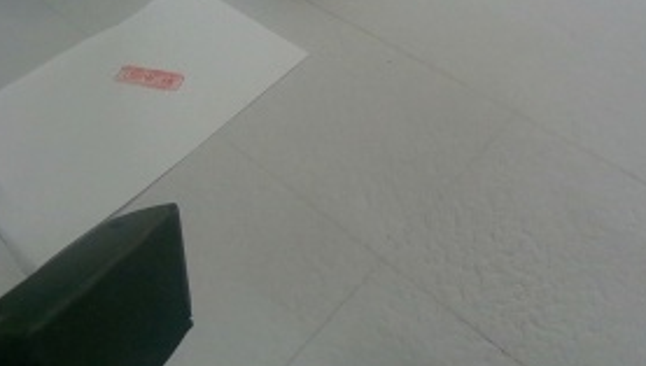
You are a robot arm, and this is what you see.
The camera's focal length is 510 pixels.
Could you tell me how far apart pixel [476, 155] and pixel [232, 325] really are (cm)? About 11.9 cm.
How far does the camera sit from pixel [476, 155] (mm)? Its depth is about 210 mm.
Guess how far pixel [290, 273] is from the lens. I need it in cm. 19.5 cm.
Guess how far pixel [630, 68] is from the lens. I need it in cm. Somewhere near 22.2 cm.
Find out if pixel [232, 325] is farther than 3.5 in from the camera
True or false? true
